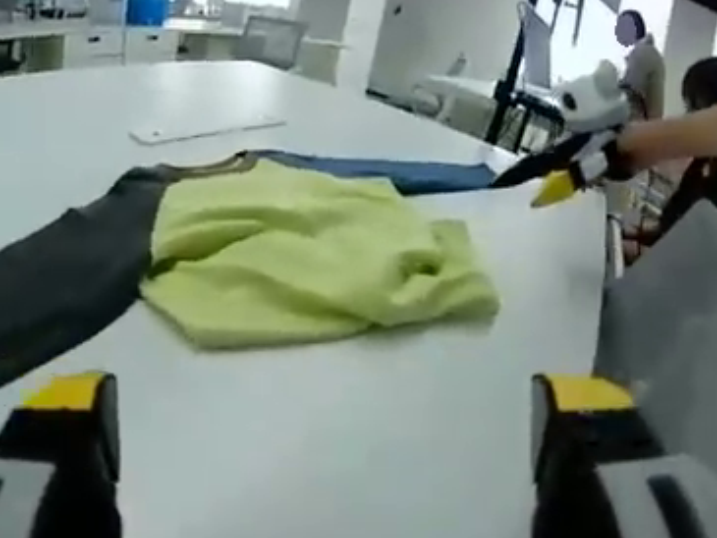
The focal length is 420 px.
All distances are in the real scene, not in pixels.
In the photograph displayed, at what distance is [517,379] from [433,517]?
0.452ft

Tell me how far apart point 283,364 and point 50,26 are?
2.781 metres

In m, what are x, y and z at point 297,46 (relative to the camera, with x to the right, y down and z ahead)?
(-0.411, -1.555, 2.583)

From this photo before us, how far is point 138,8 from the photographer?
205.2cm

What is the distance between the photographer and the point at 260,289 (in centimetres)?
29.8

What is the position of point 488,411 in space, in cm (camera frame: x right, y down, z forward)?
(8.8, 9.7, 25.9)

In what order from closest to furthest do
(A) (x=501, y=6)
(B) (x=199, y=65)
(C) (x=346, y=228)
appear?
(C) (x=346, y=228) < (B) (x=199, y=65) < (A) (x=501, y=6)

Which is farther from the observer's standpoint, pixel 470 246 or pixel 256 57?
pixel 256 57

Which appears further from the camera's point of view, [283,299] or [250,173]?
[250,173]

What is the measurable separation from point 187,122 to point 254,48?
8.022ft

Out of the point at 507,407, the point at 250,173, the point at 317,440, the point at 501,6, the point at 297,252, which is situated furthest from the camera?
the point at 501,6

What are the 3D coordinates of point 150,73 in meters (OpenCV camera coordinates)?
(-0.513, -0.471, 0.845)

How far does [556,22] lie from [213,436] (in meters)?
2.260

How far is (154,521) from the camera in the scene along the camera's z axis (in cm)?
14.8

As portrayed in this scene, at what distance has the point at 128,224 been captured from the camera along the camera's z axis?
12.52 inches

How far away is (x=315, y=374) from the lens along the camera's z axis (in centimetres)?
25.7

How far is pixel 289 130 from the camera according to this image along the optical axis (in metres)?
0.666

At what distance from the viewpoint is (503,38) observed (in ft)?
13.580

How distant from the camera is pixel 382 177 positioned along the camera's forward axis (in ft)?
1.814

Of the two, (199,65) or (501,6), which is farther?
(501,6)

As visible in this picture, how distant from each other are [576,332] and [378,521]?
0.895ft

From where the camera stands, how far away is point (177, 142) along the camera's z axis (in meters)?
0.513

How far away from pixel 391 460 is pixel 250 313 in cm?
13.6
